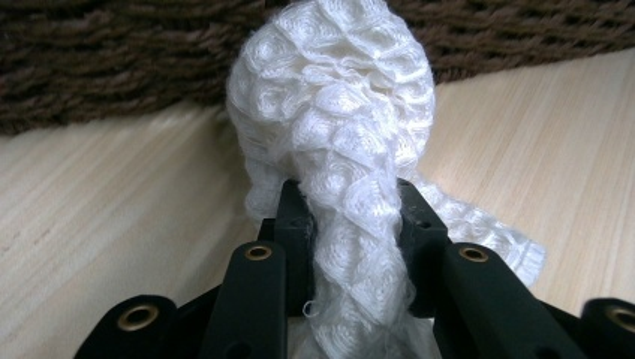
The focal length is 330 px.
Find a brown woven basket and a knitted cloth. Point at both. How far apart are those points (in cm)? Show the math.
Brown woven basket: at (104, 57), depth ≈ 9.2 cm
Knitted cloth: at (331, 87), depth ≈ 7.8 cm
Offset across the image ≈ 6.6 cm
Depth offset = 9.2 - 7.8 = 1.4 cm
Total distance = sqrt(offset across the image^2 + depth offset^2) = sqrt(6.6^2 + 1.4^2) = 6.7 cm
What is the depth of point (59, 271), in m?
0.11
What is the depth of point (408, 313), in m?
0.07
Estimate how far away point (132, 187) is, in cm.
12.2
